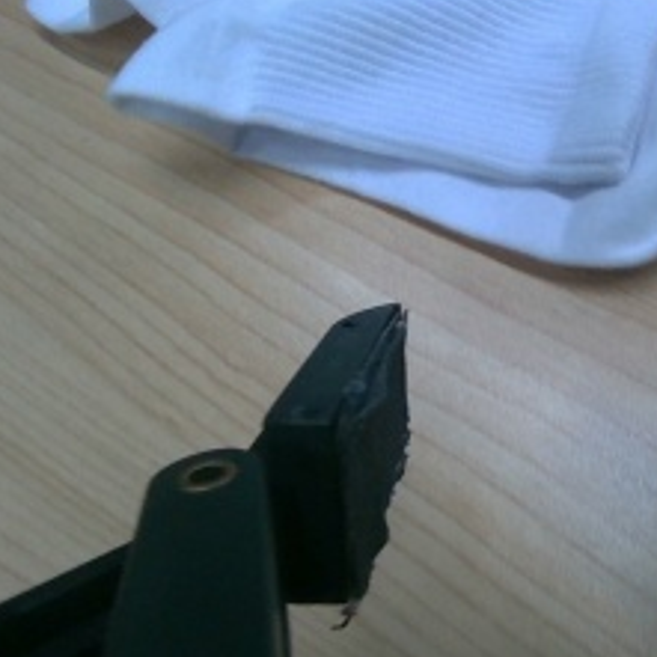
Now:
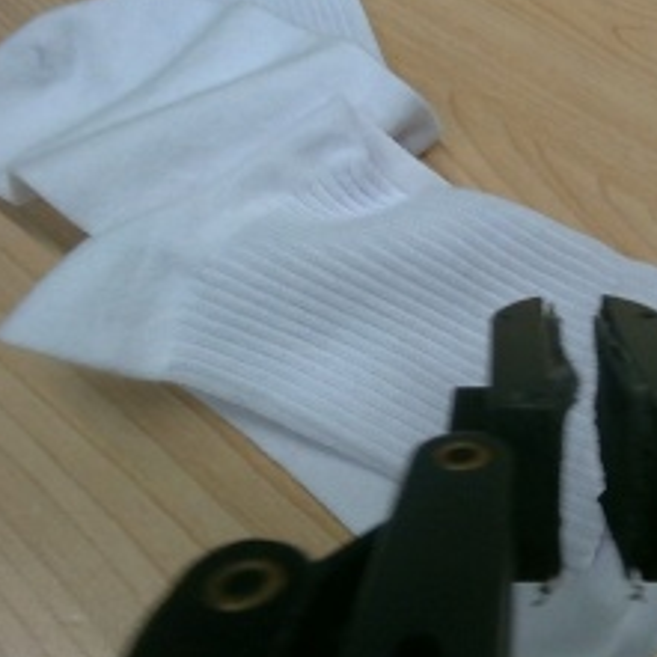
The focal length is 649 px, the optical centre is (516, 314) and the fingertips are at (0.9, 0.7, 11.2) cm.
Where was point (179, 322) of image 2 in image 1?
[253, 77]
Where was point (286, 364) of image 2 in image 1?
[345, 100]
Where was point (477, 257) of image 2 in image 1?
[485, 1]
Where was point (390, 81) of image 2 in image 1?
out of view
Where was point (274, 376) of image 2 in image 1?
[337, 109]
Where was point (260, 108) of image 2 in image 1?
out of view
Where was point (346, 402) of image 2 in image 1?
[400, 117]
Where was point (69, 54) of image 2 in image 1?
out of view
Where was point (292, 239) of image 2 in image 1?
[334, 1]
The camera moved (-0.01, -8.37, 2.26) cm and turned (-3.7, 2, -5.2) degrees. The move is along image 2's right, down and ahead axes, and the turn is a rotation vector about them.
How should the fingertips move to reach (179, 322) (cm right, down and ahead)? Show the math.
In image 1: (253, 77)
Lens distortion: small
With the camera's turn undone = (253, 77) rotated by (3.7, -2, 5.2) degrees = (244, -1)
Disparity in y = -1 - 322 = -323 px
Pixels from centre = -1 - 314 = -315 px
Depth = (focal length · move down - pixels from centre · move ahead) / disparity = (649 · (-8.37) - (-315) · 2.26) / (-323) = (-5432.13 - (-711.9)) / (-323) = -4720.23 / (-323) = 14.6 cm
Right of the camera = (x - centre x) · depth / focal length = (179 - 516) · 14.6 / 649 = -7.6 cm
Down from the camera = (y - centre y) · depth / focal length = (322 - 314) · 14.6 / 649 = 0.2 cm
Offset = (right, down, depth) - fingertips = (-7.6, 0.2, 14.6) - (0.9, 0.7, 11.2) = (-8.5, -0.5, 3.4) cm
If I closed now, would that point be between the fingertips? no
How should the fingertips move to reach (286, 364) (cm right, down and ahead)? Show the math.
In image 1: (345, 100)
Lens distortion: small
With the camera's turn undone = (345, 100) rotated by (3.7, -2, 5.2) degrees = (339, 34)
Disparity in y = 34 - 364 = -330 px
Pixels from centre = 34 - 314 = -280 px
Depth = (focal length · move down - pixels from centre · move ahead) / disparity = (649 · (-8.37) - (-280) · 2.26) / (-330) = (-5432.13 - (-632.8)) / (-330) = -4799.33 / (-330) = 14.5 cm
Right of the camera = (x - centre x) · depth / focal length = (286 - 516) · 14.5 / 649 = -5.1 cm
Down from the camera = (y - centre y) · depth / focal length = (364 - 314) · 14.5 / 649 = 1.1 cm
Offset = (right, down, depth) - fingertips = (-5.1, 1.1, 14.5) - (0.9, 0.7, 11.2) = (-6.0, 0.4, 3.3) cm
If I closed now, would that point be between the fingertips? no
